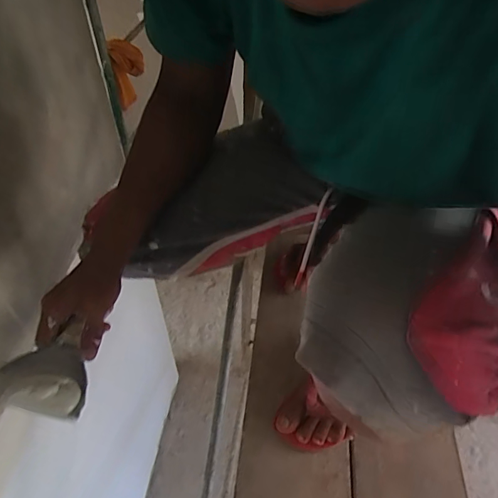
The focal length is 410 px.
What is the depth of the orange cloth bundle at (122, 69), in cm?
166.0
